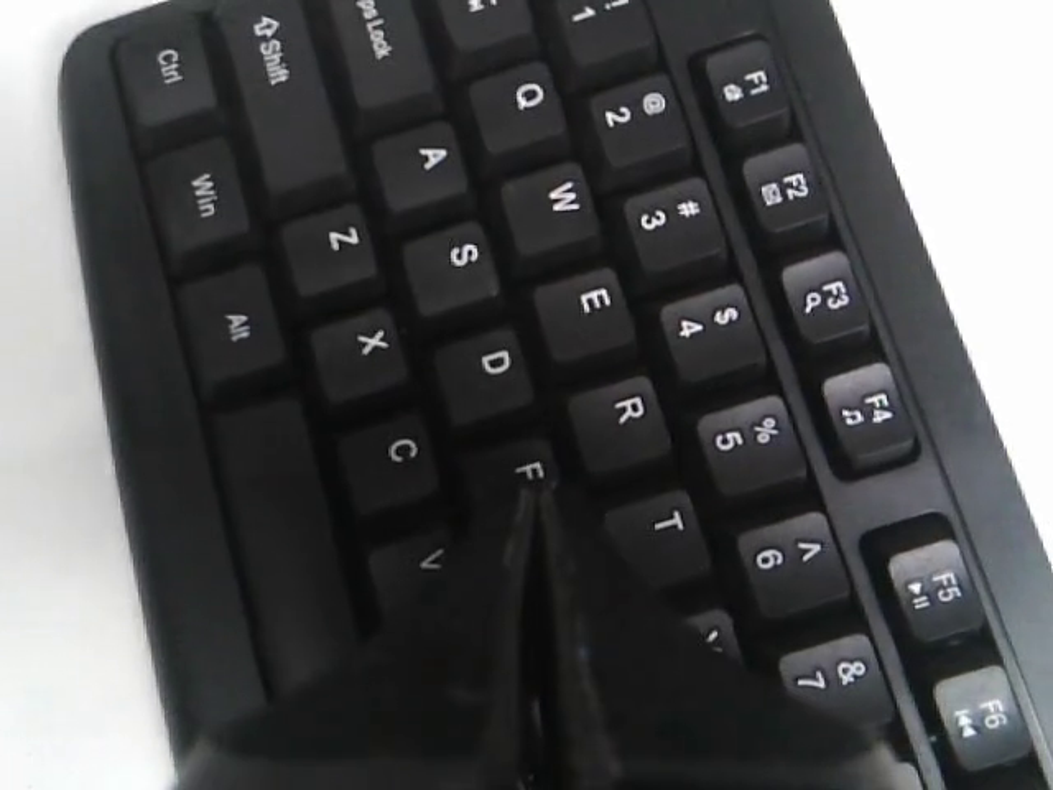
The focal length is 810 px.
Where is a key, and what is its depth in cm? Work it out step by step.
Position in the image: (290, 122)
Edge pixels: (244, 111), (322, 89)
Size in the image = √((322 − 244)² + (111 − 89)²) = 81 px
Actual size ≈ 1.4 cm
Depth = focal length × actual size / size in the image = 810 × 1.4 / 81 = 14.0 cm
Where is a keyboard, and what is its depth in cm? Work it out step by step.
Position in the image: (422, 255)
Edge pixels: (106, 395), (981, 395)
Size in the image = 981 − 106 = 875 px
Actual size ≈ 14.8 cm
Depth = focal length × actual size / size in the image = 810 × 14.8 / 875 = 13.7 cm
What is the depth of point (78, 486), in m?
0.154
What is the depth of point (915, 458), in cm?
13.1
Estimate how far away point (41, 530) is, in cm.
15.3
